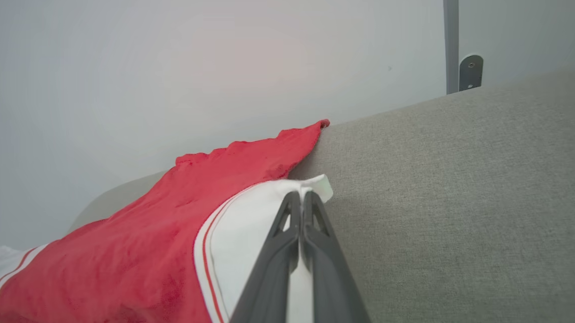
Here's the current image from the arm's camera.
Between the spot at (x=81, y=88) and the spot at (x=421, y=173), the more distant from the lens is the spot at (x=81, y=88).
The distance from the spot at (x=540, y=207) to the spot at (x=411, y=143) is thirteen centimetres.
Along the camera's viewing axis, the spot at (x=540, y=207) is nineteen centimetres out.
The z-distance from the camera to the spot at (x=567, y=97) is twenty-five centimetres.
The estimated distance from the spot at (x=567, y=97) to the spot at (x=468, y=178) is sixteen centimetres.
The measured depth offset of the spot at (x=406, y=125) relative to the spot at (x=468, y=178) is eight centimetres.
